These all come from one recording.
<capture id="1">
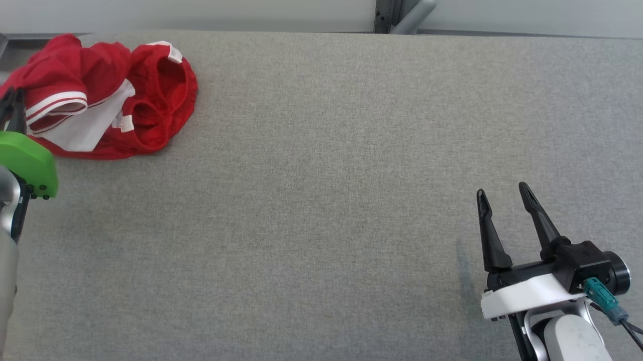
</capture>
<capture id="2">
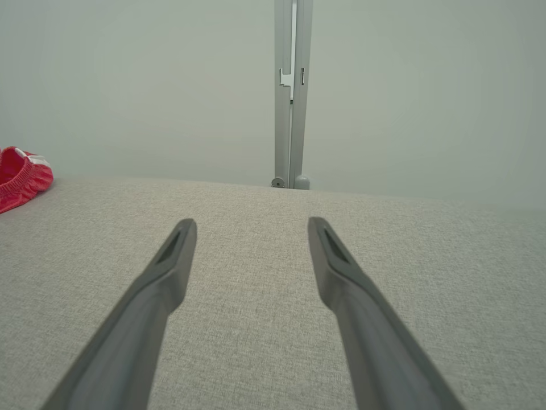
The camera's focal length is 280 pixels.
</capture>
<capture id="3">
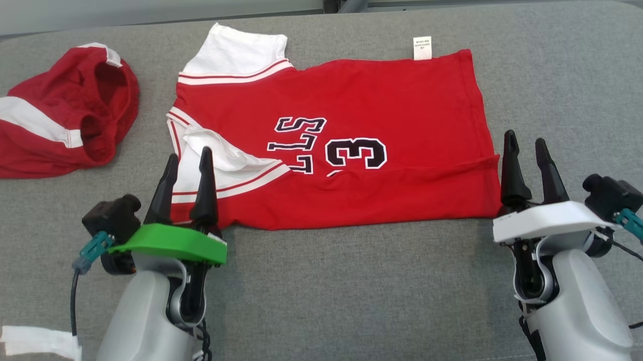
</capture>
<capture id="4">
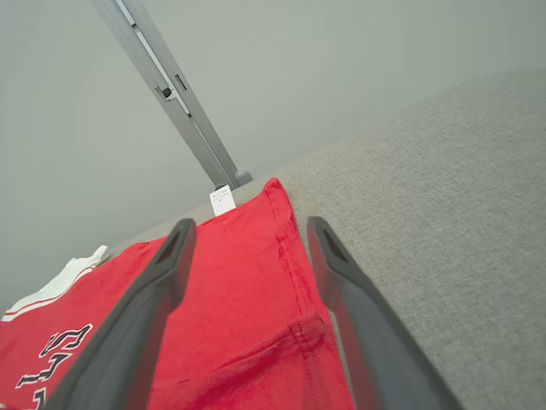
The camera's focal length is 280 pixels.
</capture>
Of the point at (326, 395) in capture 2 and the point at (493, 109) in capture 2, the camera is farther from the point at (493, 109) in capture 2.
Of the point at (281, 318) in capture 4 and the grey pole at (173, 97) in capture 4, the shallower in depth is the point at (281, 318) in capture 4.
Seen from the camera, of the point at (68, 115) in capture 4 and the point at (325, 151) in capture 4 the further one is the point at (68, 115) in capture 4.
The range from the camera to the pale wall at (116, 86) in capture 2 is 694 mm.
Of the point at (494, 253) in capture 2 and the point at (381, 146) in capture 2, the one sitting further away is the point at (381, 146) in capture 2.
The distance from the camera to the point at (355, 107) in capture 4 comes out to 668 mm.
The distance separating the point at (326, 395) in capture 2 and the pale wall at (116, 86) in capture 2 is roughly 809 mm.
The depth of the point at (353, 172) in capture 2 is 735 mm.
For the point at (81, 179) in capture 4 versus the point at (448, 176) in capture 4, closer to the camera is the point at (448, 176) in capture 4.
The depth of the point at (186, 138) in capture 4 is 637 mm.
